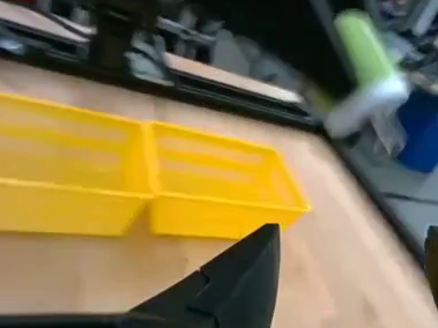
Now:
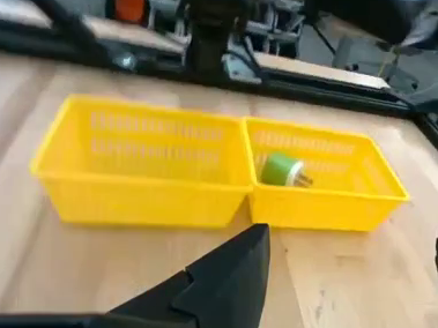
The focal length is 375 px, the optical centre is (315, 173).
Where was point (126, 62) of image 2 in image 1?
[12, 47]
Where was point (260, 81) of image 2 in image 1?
[168, 84]
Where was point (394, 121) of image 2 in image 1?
[302, 135]
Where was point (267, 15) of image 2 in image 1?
[183, 14]
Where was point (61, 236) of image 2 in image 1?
out of view
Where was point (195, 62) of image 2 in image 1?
[98, 57]
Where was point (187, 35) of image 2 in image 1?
[91, 26]
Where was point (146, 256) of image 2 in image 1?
[22, 266]
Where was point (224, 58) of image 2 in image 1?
[130, 55]
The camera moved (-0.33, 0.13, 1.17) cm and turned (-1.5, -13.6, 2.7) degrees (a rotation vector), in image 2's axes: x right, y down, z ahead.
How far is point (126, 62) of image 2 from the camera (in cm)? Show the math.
Match in image 1: (12, 47)
Lens distortion: too large to triangulate
Estimated depth ~ 47.1 cm
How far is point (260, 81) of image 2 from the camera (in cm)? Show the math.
Match in image 1: (168, 84)
Lens distortion: small
With the camera's turn undone = (168, 84) rotated by (1.5, 13.6, -2.7) degrees = (259, 84)
Shift in y = 84 - 81 = 3 px, too small to triangulate
Estimated depth ~ 54.9 cm
